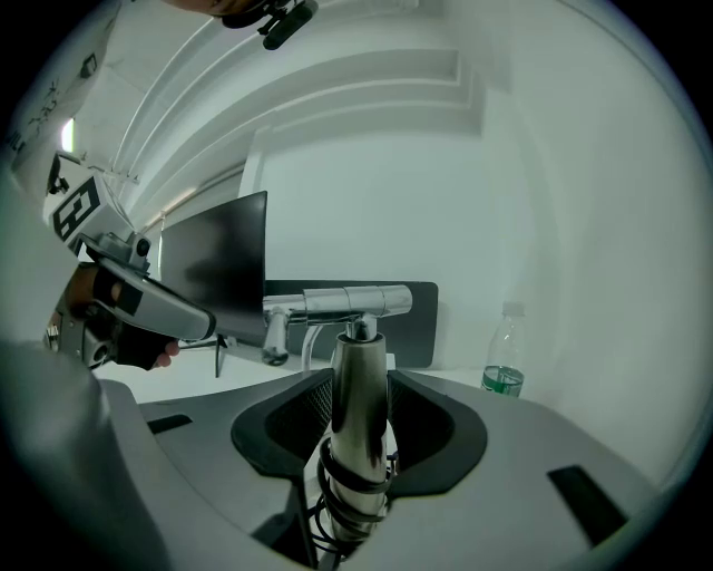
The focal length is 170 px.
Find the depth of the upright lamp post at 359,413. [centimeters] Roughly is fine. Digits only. 8
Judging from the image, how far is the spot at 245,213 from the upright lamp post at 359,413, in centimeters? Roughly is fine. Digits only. 45
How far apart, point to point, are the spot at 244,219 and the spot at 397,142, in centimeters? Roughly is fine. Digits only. 55
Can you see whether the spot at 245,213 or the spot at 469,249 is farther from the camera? spot at 469,249
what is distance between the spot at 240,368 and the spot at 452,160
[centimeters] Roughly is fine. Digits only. 93
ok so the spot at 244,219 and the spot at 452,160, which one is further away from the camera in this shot spot at 452,160
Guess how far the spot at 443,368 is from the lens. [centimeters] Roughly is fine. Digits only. 44
